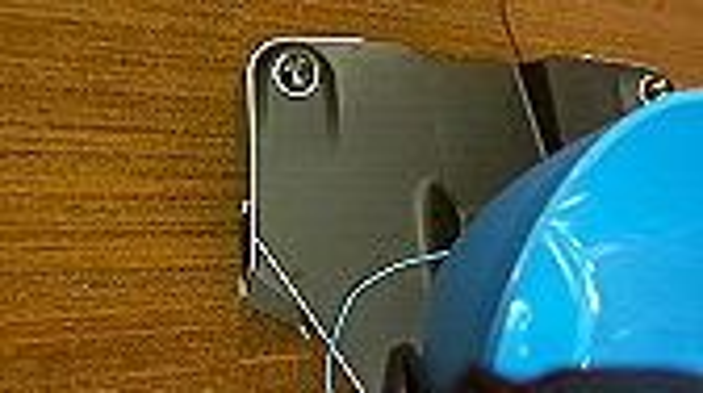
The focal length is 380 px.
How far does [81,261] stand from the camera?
0.622m

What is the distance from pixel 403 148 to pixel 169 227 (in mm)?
388

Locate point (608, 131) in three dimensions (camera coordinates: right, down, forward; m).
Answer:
(0.075, -0.019, 0.110)

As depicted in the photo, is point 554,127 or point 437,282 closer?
point 437,282

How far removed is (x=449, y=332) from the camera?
112mm

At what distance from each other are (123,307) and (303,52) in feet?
1.601

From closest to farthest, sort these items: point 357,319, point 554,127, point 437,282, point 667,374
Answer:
point 667,374
point 437,282
point 357,319
point 554,127

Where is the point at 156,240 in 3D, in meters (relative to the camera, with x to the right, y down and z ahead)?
(-0.308, 0.070, 0.601)

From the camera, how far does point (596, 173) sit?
0.142m

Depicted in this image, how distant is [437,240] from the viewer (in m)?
0.450

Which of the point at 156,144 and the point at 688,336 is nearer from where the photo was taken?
the point at 688,336

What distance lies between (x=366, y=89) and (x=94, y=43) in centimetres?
49.9

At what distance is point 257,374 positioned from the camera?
2.284 ft

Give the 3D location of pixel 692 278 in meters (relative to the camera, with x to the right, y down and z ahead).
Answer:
(0.137, 0.033, 0.152)

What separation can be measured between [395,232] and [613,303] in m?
0.289

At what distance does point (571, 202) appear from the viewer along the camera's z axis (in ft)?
0.497

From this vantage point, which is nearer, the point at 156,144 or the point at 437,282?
the point at 437,282

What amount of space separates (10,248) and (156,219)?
0.742ft

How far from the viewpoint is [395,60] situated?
50.6 cm

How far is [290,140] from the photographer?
451 mm

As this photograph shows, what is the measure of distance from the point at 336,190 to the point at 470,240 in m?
0.326

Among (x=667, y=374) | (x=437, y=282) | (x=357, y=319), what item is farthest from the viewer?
(x=357, y=319)

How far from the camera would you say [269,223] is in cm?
42.4
